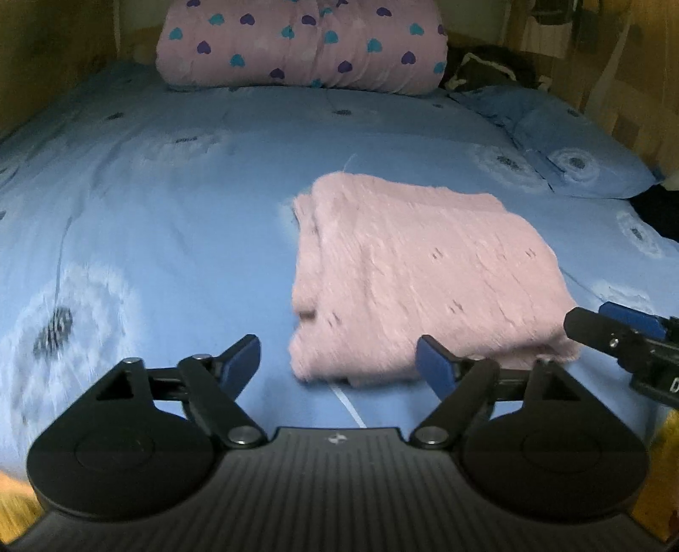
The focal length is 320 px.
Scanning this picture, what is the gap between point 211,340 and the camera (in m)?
0.209

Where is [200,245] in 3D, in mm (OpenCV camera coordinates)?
(-136, -22, 289)

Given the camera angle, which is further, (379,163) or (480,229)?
(379,163)

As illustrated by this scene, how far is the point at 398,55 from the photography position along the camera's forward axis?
0.725m

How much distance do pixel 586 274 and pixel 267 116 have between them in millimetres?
632

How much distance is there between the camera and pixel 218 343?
8.19 inches

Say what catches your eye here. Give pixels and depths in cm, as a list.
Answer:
- folded pink sweater [420,276]: 20.1 cm
- blue bedsheet [170,221]: 31.2 cm

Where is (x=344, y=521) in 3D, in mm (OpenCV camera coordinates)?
(1, 40, 38)

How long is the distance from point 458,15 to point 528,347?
1549 mm

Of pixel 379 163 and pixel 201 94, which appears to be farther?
pixel 201 94

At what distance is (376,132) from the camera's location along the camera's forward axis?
578 mm

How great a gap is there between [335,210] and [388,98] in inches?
28.33

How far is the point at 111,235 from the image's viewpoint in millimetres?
288

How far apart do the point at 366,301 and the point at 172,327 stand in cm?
14.6

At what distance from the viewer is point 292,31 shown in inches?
26.38

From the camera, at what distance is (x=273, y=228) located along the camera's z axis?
12.42 inches

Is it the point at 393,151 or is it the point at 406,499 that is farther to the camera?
the point at 393,151

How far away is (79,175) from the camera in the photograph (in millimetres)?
384
